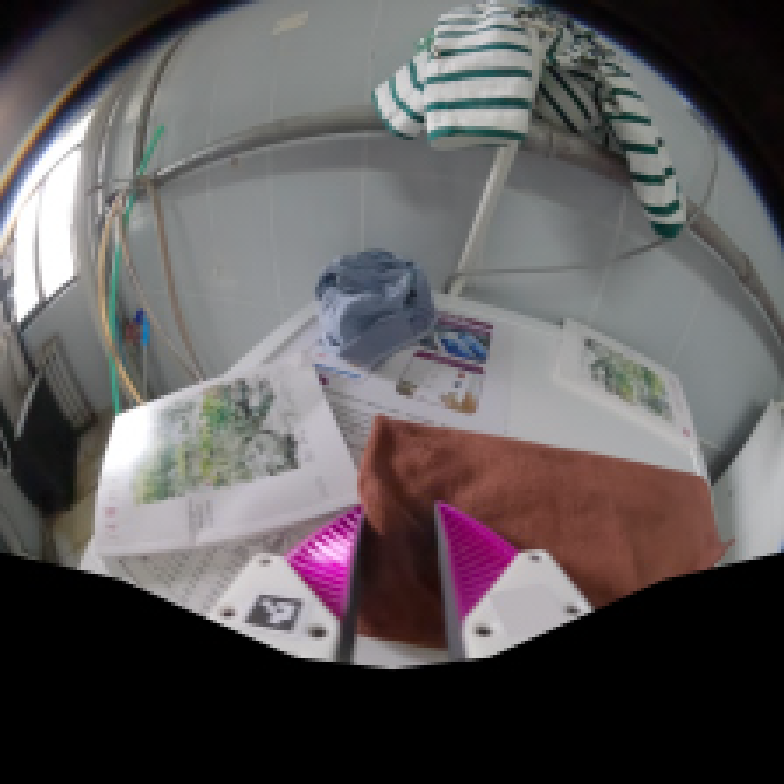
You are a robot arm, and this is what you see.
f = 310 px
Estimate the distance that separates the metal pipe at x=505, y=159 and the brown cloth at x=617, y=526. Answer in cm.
35.1
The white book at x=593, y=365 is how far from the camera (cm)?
33.1
